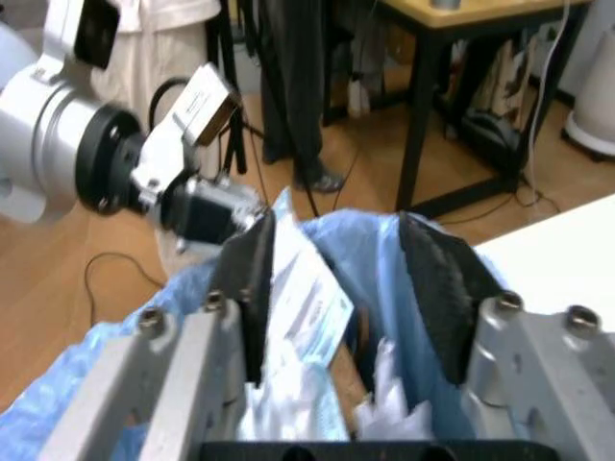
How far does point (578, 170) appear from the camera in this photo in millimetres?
1690

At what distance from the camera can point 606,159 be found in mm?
1729

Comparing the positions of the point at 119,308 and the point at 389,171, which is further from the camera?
the point at 389,171

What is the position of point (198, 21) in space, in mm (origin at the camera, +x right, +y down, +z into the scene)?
(-208, -312, 625)

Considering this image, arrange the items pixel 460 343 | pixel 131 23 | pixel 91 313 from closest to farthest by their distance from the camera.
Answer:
pixel 460 343 < pixel 131 23 < pixel 91 313

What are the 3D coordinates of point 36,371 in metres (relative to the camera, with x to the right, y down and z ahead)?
(-0.938, 0.379, 1.095)

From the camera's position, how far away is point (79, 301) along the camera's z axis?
1.268m

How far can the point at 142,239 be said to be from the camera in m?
1.459

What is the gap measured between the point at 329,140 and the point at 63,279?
145.3 cm

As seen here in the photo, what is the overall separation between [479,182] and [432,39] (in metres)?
0.730

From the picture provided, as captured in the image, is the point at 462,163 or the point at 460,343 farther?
the point at 462,163

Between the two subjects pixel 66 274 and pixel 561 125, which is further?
pixel 561 125

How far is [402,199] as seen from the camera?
1.342 meters

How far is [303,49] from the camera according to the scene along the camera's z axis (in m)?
1.322

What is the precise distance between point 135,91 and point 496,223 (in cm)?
152.6

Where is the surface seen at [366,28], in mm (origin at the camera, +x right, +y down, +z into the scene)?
(360, -837, 1733)

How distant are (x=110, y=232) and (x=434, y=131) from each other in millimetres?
1904

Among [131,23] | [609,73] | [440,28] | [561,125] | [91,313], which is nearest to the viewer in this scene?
[131,23]

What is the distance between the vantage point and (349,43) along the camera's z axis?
1.842 meters

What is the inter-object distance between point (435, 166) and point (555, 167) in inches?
26.03

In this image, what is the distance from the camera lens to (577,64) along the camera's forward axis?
2.048 meters

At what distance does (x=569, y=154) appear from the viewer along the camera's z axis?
5.852ft

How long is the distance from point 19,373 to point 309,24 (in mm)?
1458
